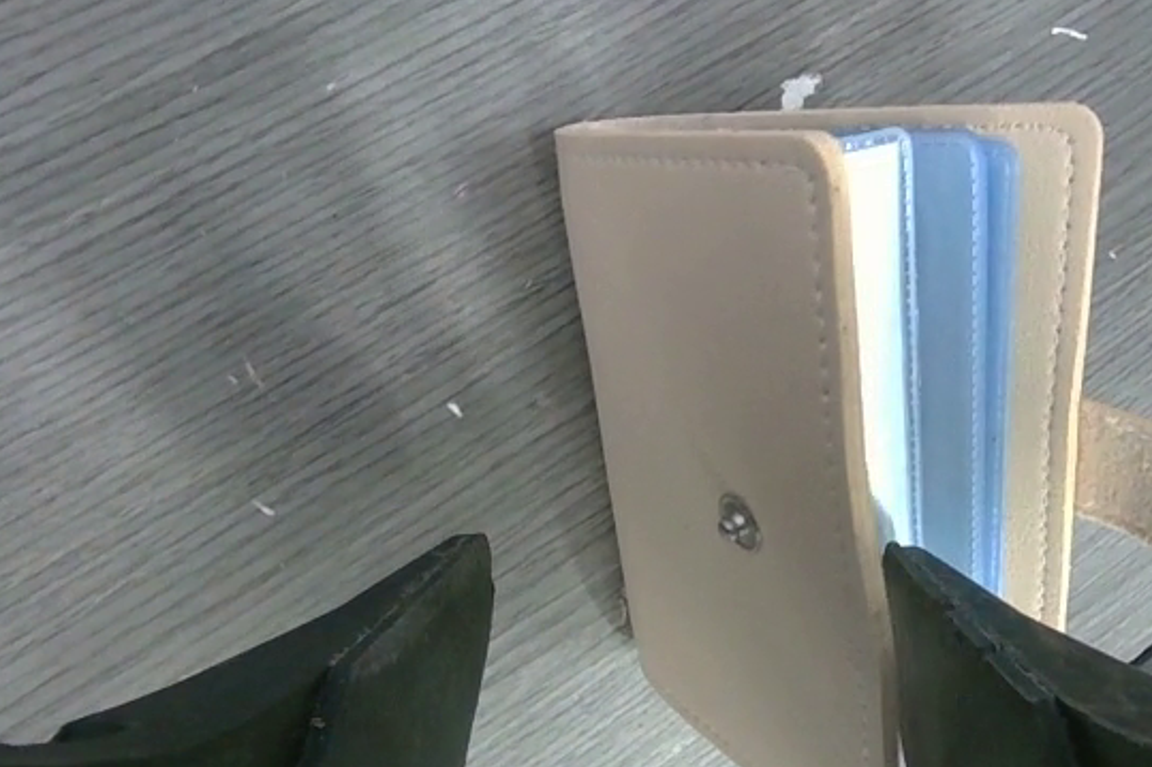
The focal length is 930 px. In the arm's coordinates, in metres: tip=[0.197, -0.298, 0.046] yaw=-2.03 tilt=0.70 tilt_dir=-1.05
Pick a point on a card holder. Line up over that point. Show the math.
Card holder: pixel (702, 197)
Spot straight below the gripper: (628, 513)
Gap right in the image ≈ 0.001 m
Gap up in the image ≈ 0.057 m
Image right, in the arm's axes = (cos(yaw), sin(yaw)) = (cos(-2.03), sin(-2.03)) = (-0.443, -0.896)
Image up, in the arm's axes = (-sin(yaw), cos(yaw)) = (0.896, -0.443)
Move = gap right · image right + gap up · image up = 0.001 · (-0.443, -0.896) + 0.057 · (0.896, -0.443) = (0.051, -0.026) m
New position = tip + move = (0.197, -0.298) + (0.051, -0.026) = (0.248, -0.324) m
Distance to move = √(0.051² + (-0.026)²) = 0.057 m
Lined up already (within 0.02 m)? 0.057 ≥ 0.02, so no
